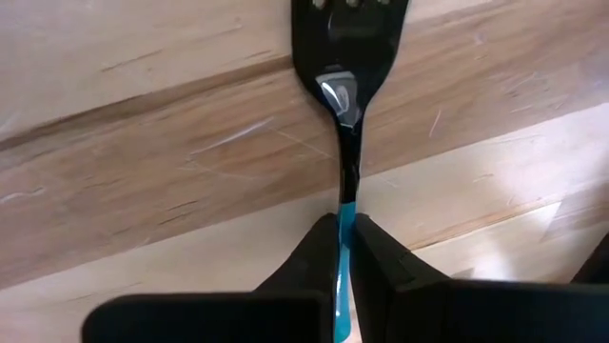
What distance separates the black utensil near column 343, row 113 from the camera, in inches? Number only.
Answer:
2.6
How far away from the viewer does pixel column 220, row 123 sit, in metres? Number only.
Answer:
0.061
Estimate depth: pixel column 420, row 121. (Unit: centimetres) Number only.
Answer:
7.3
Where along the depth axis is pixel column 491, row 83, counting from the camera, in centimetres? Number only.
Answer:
7.3
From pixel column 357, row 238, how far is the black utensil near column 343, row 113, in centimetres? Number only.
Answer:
3.5
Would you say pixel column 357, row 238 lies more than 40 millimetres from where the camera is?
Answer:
Yes.
